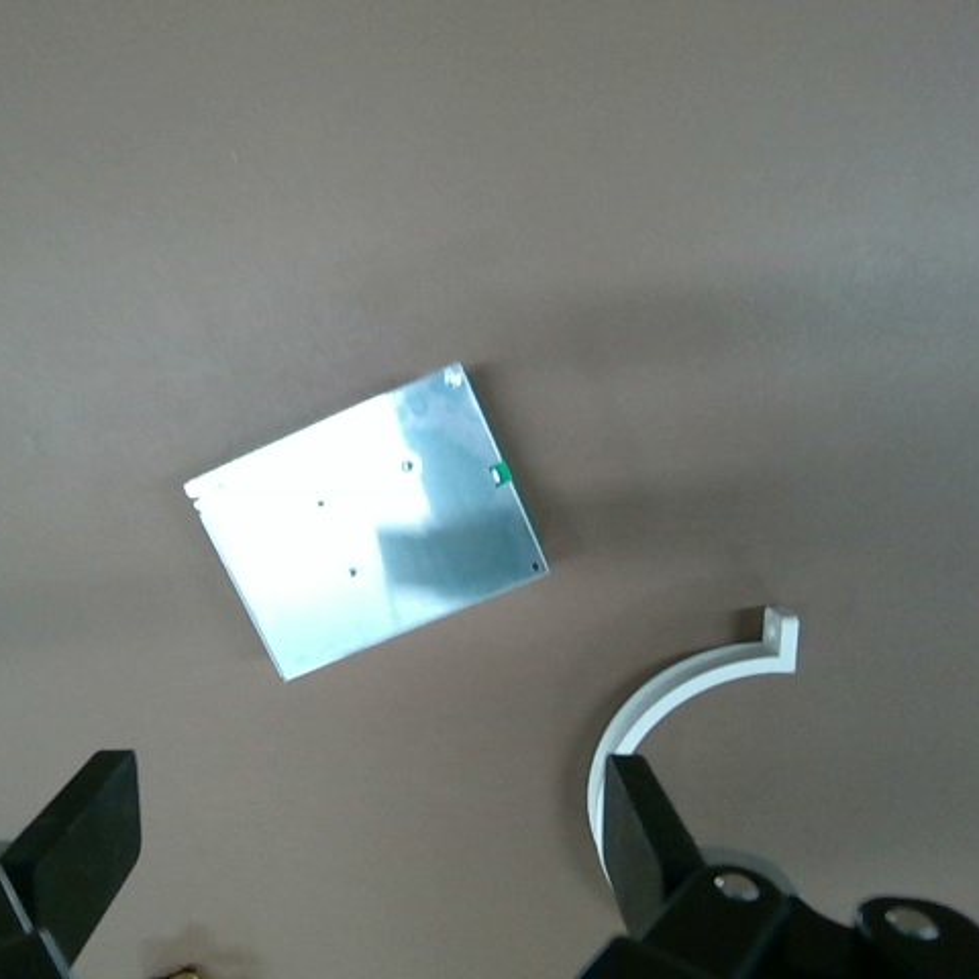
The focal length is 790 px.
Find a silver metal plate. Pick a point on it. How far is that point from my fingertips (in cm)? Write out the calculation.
Where the fingertips would meet: at (371, 797), depth ≈ 16.4 cm
Silver metal plate: at (370, 525), depth ≈ 34.1 cm
Forward = object depth - fingertip depth = 34.1 - 16.4 = 17.7 cm
Right of the fingertips ≈ -1.1 cm
Down from the fingertips ≈ -5.1 cm
Straight-line distance = √(forward² + right² + down²) = √(17.7² + (-1.1)² + (-5.1)²) = 18.5 cm
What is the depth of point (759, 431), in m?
0.36
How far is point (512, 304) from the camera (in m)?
0.36
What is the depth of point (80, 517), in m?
0.38
